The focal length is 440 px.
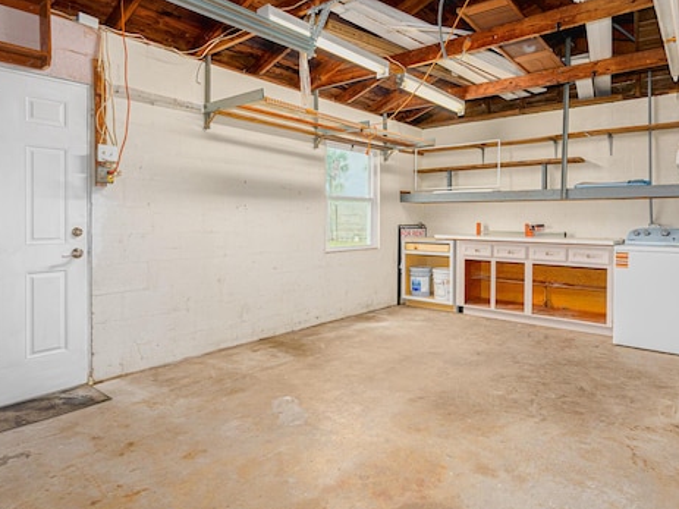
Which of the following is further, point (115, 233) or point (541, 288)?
point (541, 288)

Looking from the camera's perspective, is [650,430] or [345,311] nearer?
[650,430]

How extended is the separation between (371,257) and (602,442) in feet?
12.2

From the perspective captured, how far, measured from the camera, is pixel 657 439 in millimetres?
2338

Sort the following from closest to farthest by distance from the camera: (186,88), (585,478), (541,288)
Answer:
(585,478)
(186,88)
(541,288)

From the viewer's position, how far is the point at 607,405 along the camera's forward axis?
279cm

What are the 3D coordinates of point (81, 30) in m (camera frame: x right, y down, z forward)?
(-1.84, -1.62, 3.25)

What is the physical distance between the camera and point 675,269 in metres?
3.73

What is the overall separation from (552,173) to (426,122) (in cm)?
206

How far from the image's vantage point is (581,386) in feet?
10.2

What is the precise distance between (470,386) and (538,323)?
221 centimetres

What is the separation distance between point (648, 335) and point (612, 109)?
8.63 ft

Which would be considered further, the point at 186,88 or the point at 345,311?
the point at 345,311

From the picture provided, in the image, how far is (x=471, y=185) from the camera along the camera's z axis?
602cm

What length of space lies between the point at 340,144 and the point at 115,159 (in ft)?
8.74

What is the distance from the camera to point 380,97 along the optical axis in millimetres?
5669

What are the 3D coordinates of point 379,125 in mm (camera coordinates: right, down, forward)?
(545, -1733, 5777)

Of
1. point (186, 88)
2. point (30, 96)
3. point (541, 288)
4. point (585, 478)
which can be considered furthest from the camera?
point (541, 288)

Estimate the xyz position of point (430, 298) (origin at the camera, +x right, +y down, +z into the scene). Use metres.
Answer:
(1.24, 0.59, 5.85)

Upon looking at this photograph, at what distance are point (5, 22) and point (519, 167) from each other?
5.21 m

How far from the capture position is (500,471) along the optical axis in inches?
83.2

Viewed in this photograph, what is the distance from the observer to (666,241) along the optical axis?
3.80m

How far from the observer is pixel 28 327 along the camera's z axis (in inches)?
124
